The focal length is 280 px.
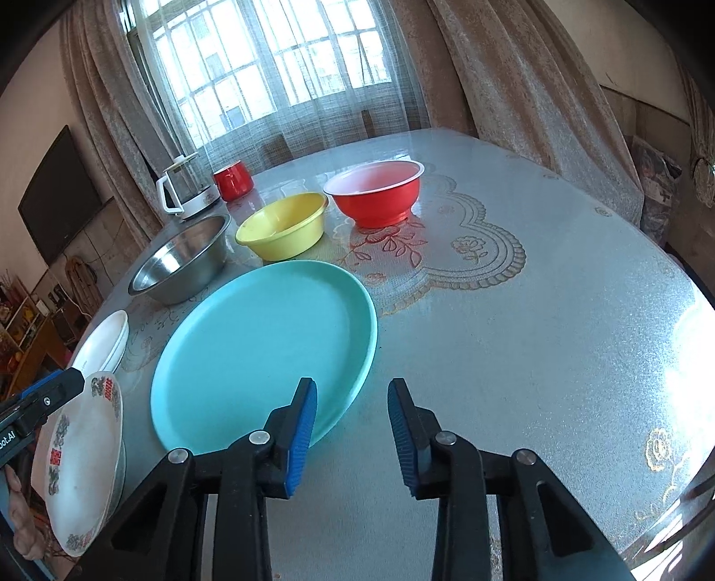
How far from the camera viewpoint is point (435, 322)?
18.4 cm

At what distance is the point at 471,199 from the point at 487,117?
67.8cm

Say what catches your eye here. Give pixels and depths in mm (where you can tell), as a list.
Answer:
- teal plate (264,353): 201 mm
- glass-topped table (536,335)

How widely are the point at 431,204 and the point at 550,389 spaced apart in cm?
25.7

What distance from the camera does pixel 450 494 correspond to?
0.05 meters

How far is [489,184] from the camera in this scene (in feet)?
1.05

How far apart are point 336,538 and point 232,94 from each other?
4.567ft

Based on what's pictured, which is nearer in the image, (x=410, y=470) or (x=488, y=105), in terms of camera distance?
(x=410, y=470)

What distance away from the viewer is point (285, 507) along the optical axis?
0.12 metres

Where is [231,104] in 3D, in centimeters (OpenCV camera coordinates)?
(-52.7, -90.9, 86.4)

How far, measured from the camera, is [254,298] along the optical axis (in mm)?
255

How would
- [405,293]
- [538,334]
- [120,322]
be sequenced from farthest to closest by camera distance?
[120,322] → [405,293] → [538,334]

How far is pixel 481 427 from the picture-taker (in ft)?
0.41

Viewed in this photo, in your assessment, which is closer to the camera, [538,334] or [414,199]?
[538,334]

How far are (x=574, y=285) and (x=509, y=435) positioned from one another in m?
0.14

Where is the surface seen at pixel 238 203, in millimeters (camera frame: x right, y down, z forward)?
(-263, -252, 565)

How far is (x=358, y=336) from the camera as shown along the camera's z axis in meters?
0.18

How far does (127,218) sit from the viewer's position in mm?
978
